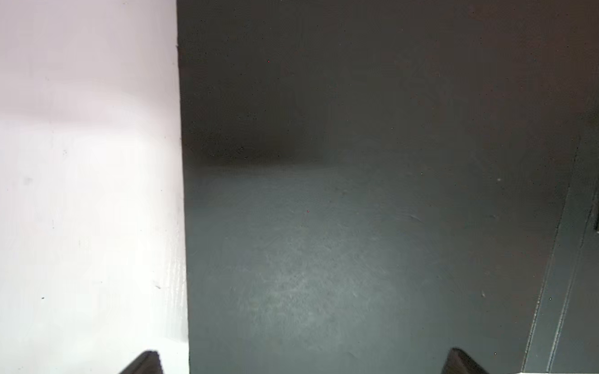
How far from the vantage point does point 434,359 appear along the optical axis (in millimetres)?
216

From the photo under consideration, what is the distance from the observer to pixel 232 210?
187 millimetres

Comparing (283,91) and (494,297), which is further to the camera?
(494,297)

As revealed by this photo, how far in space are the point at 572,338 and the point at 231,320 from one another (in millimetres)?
247

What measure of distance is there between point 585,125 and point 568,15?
0.062m

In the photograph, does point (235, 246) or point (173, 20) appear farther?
point (235, 246)

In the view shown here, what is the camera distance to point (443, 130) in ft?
0.608

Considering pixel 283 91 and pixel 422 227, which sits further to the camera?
pixel 422 227

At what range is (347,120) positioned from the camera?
0.594 feet

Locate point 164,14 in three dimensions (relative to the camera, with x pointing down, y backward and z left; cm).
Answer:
(-8.6, -16.6, 7.3)

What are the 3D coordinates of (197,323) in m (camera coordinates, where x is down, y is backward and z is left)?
(0.086, -0.200, 0.068)

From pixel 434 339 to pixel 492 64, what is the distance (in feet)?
0.563

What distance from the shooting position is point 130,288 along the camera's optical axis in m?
0.193

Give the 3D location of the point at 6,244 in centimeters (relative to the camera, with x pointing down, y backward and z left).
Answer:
(3.4, -18.3, 18.0)

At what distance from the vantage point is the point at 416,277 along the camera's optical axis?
203 millimetres

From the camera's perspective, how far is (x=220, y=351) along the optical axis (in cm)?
20.5

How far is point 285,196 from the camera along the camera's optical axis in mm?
188

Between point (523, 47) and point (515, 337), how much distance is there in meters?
0.183

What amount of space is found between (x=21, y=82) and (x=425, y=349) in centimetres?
29.6

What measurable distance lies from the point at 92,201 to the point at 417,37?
8.28 inches

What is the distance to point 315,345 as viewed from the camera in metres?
0.208
